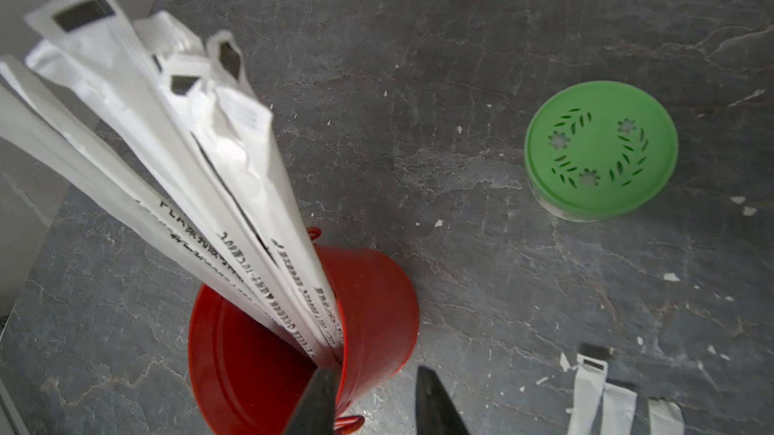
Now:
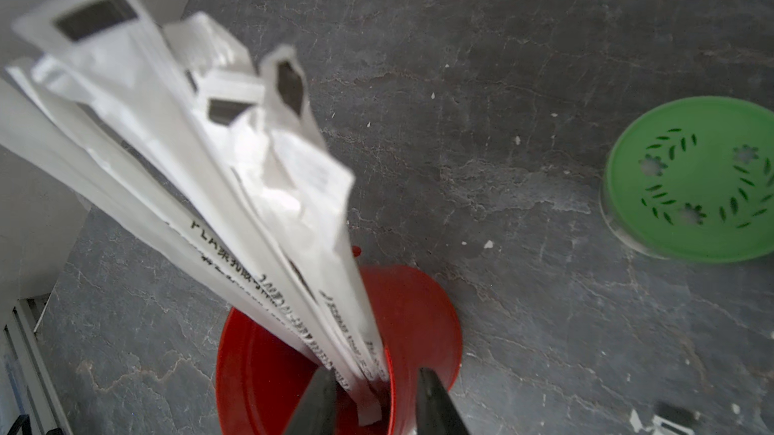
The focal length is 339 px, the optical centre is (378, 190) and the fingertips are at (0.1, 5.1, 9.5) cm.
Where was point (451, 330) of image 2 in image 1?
[408, 302]
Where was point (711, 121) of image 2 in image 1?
[601, 101]
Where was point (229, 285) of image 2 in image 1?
[197, 261]
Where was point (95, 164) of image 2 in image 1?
[71, 147]
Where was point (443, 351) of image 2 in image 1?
[401, 320]
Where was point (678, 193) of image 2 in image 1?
[578, 161]
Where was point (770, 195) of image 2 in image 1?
[645, 157]
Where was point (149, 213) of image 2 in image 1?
[121, 192]
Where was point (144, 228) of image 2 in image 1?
[116, 206]
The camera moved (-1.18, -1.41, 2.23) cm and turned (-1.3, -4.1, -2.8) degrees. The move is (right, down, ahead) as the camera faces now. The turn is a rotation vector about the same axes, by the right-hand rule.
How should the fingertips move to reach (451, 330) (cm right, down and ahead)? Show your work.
Same point in image 1: (408, 302)
Lens distortion: small
Without the rotation = (408, 302) rotated by (1.3, 4.1, 2.8) degrees = (427, 296)
Parallax in y = 296 - 330 = -34 px
Pixels from centre = 296 - 190 = 106 px
Depth = (focal length · move down - pixels from centre · move ahead) / parallax = (339 · (-1.41) - 106 · 2.23) / (-34) = (-477.99 - 236.38) / (-34) = -714.37 / (-34) = 21.0 cm
Right of the camera ≈ 4.5 cm
Down from the camera ≈ 8.1 cm
From the fingertips = (right, down, depth) - fingertips = (4.5, 8.1, 21.0) - (0.1, 5.1, 9.5) = (4.4, 3.0, 11.5) cm
Between the fingers? no
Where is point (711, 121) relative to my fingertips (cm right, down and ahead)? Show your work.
Same point in image 1: (601, 101)
Lens distortion: small
Without the rotation = (601, 101) rotated by (1.3, 4.1, 2.8) degrees = (644, 100)
Parallax in x = 644 - 711 = -67 px
Pixels from centre = 644 - 378 = 266 px
Depth = (focal length · move right - pixels from centre · move ahead) / parallax = (339 · (-1.18) - 266 · 2.23) / (-67) = (-400.02 - 593.18) / (-67) = -993.2 / (-67) = 14.8 cm
Right of the camera ≈ 14.6 cm
Down from the camera ≈ -2.8 cm
From the fingertips = (right, down, depth) - fingertips = (14.6, -2.8, 14.8) - (0.1, 5.1, 9.5) = (14.5, -7.9, 5.3) cm
Between the fingers? no
